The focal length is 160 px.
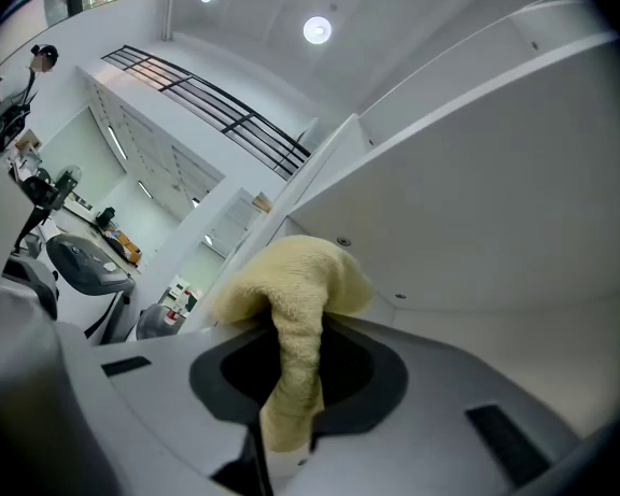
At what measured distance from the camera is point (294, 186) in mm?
177

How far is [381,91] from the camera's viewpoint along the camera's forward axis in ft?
6.825

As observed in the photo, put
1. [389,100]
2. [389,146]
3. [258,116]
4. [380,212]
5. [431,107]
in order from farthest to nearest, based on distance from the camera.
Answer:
[258,116] → [389,100] → [431,107] → [380,212] → [389,146]

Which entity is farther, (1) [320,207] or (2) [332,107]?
(2) [332,107]

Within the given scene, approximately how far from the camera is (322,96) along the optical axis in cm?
231.2

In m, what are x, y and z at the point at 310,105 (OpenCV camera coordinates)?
(0.034, -2.809, 2.537)

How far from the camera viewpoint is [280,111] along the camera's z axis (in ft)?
8.113

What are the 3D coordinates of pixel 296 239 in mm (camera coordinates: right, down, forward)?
(-8, -5, 99)

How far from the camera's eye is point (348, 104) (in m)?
2.402

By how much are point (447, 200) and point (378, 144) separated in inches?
13.02

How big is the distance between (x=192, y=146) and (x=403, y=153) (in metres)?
2.139

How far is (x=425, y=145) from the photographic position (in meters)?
0.056

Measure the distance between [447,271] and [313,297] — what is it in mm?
122

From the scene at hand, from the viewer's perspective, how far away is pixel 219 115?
5.592ft

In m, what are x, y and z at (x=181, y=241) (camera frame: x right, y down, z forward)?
(-1.136, -0.038, 1.203)

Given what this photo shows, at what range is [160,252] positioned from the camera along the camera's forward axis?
1.094 meters

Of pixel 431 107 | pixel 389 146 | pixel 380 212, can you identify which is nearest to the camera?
pixel 389 146

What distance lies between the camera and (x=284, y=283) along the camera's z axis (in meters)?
0.079

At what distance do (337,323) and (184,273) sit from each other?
22.166 feet

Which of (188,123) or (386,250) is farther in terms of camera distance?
(188,123)

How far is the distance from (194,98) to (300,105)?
6.588 ft

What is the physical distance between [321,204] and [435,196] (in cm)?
8.0

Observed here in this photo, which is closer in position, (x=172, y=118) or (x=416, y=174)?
(x=416, y=174)
